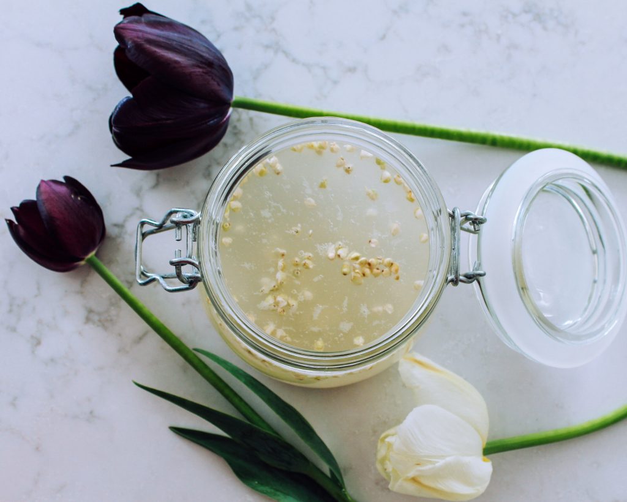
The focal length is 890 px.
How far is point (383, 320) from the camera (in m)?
0.350
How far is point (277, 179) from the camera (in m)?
0.357
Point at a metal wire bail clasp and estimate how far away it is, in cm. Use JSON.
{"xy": [178, 260], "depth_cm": 35.1}
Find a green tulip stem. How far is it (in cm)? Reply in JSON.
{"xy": [177, 344], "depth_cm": 39.8}
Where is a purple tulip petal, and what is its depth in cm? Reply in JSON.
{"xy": [165, 124], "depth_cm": 37.7}
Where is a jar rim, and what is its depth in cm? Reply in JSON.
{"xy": [281, 143], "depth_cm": 36.2}
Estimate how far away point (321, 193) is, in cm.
35.5
